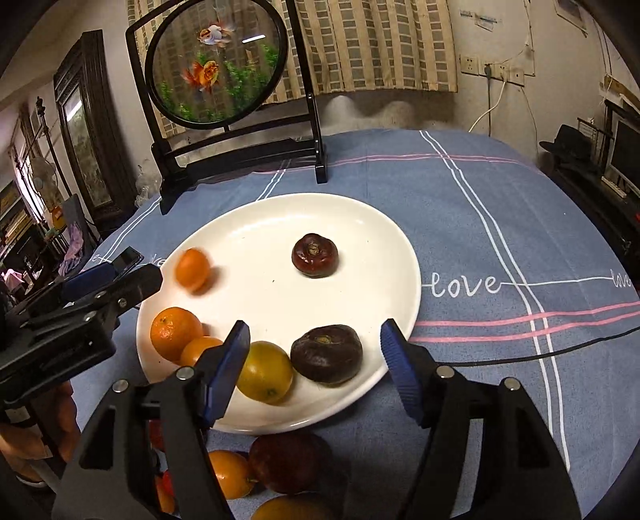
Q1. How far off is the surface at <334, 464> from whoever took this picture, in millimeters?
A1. 109 mm

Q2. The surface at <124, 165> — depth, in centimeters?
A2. 109.4 cm

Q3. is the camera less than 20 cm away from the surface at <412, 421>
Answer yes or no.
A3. yes

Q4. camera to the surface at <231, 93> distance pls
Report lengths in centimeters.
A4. 35.3 cm

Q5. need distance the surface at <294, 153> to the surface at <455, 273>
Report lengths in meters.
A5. 0.354 m

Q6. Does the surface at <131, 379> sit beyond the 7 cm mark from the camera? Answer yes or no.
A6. yes

